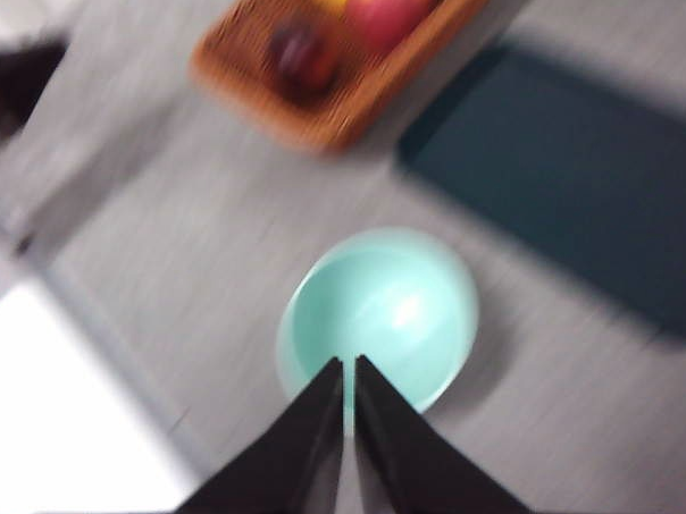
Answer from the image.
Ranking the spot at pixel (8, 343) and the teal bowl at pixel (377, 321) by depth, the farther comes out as the spot at pixel (8, 343).
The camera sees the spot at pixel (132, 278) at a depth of 458 mm.
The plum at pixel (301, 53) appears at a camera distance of 445 mm.
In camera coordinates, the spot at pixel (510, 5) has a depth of 486 mm.
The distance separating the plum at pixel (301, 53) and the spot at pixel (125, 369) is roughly 304 mm.
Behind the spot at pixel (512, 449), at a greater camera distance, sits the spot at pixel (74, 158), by 232 mm.
